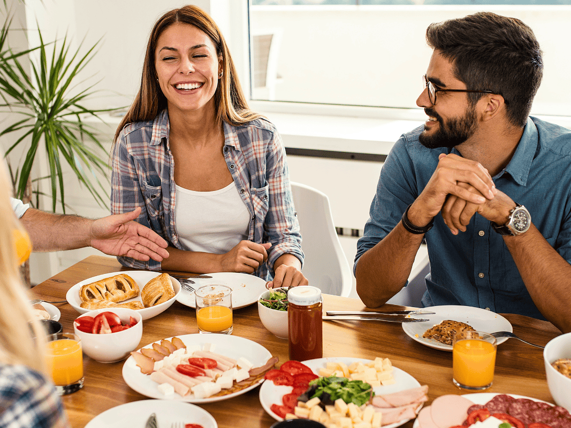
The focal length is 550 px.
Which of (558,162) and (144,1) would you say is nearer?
(558,162)

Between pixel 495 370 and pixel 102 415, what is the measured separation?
75 centimetres

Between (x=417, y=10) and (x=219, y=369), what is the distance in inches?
91.4

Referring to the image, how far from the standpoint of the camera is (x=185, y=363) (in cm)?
108

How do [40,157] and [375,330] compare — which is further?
[40,157]

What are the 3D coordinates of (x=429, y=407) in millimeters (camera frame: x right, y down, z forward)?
(244, 329, 932)

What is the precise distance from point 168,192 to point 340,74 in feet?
4.93

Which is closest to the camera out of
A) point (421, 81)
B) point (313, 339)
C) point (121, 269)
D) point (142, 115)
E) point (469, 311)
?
point (313, 339)

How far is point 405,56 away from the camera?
2.86 meters

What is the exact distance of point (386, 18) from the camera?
284 centimetres

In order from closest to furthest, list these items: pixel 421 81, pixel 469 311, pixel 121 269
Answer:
1. pixel 469 311
2. pixel 121 269
3. pixel 421 81

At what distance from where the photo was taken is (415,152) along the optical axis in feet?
5.42

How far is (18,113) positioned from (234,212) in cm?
191

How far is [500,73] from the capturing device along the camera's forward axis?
1.46 metres

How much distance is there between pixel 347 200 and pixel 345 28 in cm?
94

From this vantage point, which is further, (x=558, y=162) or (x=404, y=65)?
(x=404, y=65)

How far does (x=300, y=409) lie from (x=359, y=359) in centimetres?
25

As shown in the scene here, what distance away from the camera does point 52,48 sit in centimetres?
294

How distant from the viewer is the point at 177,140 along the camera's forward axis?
1957 mm

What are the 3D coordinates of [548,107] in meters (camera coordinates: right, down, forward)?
(1.30, -0.53, 2.73)

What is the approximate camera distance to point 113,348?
43.4 inches

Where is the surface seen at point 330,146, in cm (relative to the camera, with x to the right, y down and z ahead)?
(22, -33, 266)

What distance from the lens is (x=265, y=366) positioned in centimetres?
105
